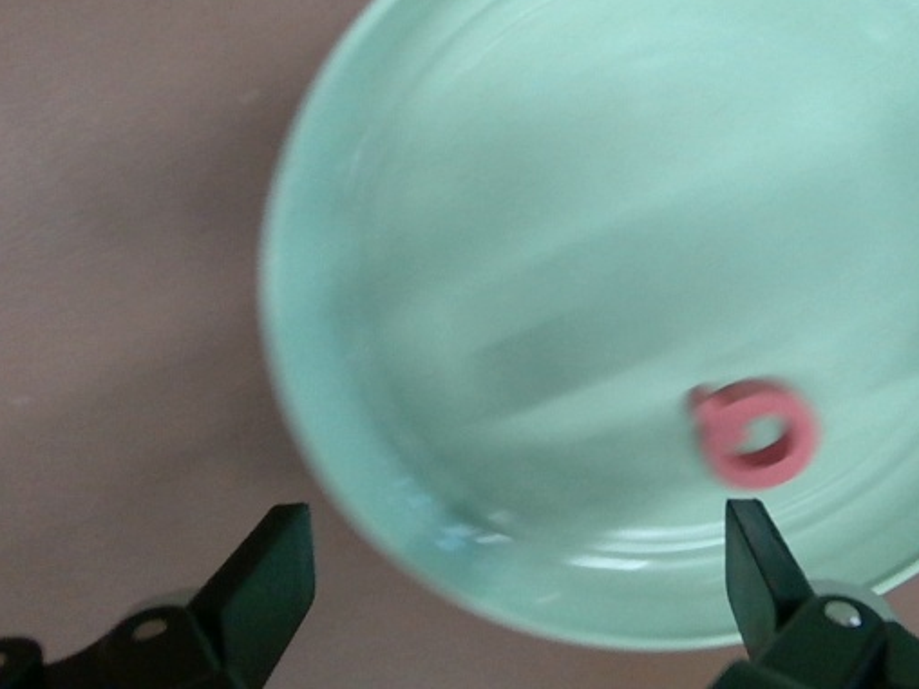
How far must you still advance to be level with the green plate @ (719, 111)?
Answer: 15 mm
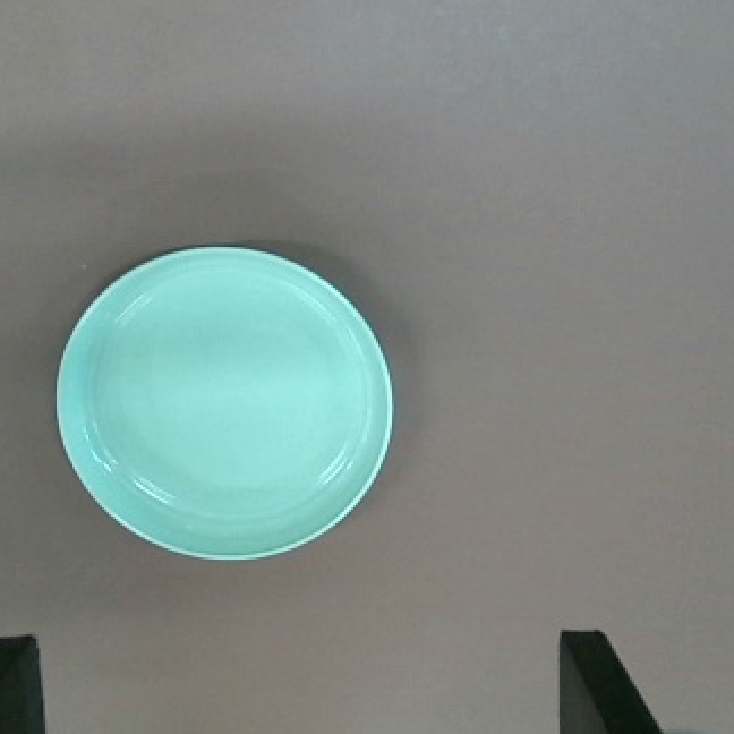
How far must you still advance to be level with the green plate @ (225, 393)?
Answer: 376 mm
